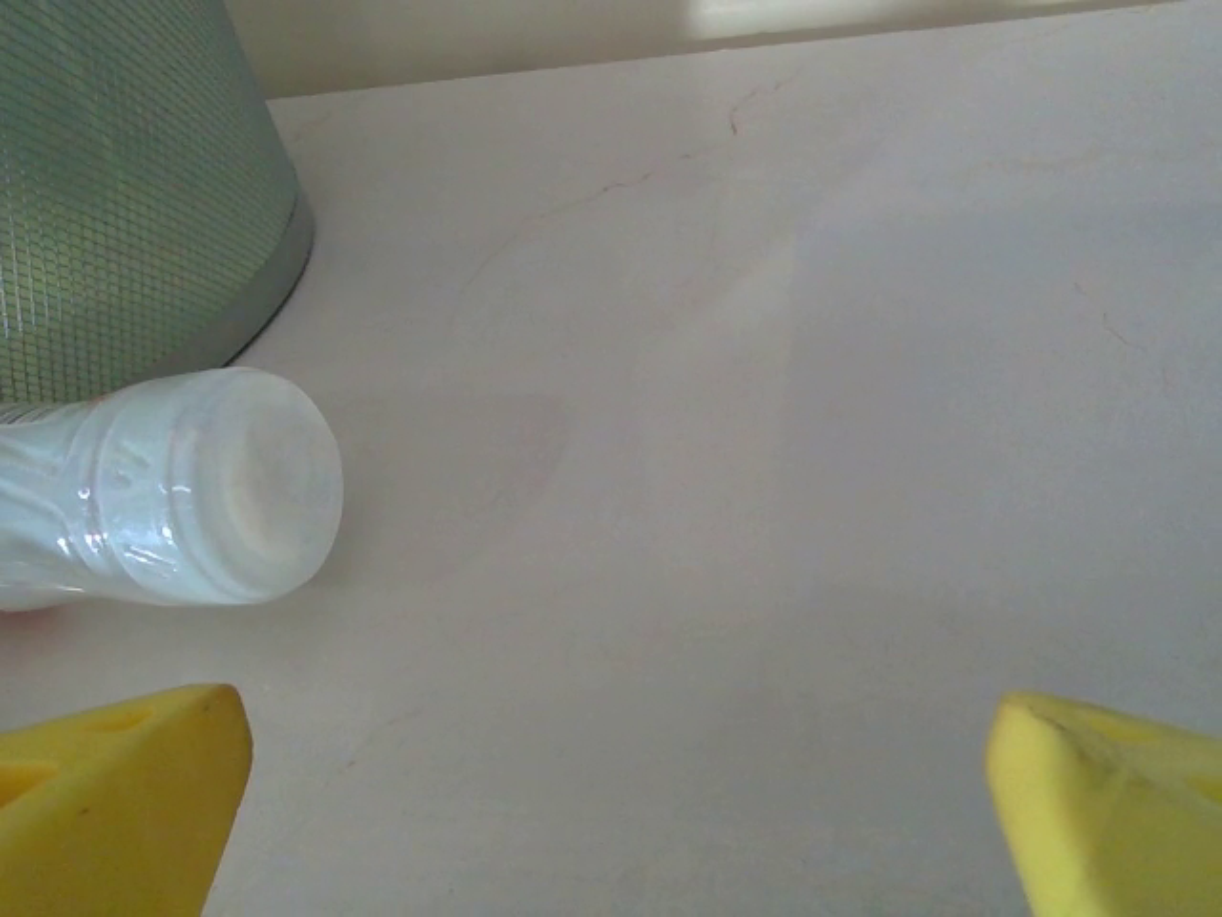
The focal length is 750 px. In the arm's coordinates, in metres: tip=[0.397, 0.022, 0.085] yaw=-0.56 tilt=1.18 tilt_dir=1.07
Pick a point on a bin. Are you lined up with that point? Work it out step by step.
Bin: at (134, 190)
Going straight down, the gripper lands at: (661, 860)
Error right in the picture ≈ -0.146 m
Error up in the picture ≈ 0.167 m
Picture right, in the arm's axes = (cos(yaw), sin(yaw)) = (cos(-0.56), sin(-0.56)) = (0.847, -0.531)
Picture up, in the arm's axes = (-sin(yaw), cos(yaw)) = (0.531, 0.847)
Move = error right × picture right + error up × picture up = -0.146 × (0.847, -0.531) + 0.167 × (0.531, 0.847) = (-0.035, 0.219) m
New position = tip + move = (0.397, 0.022) + (-0.035, 0.219) = (0.362, 0.241) m
Distance to move = √((-0.035)² + 0.219²) = 0.222 m
Lined up (within 0.02 m)? 0.222 ≥ 0.02, so no
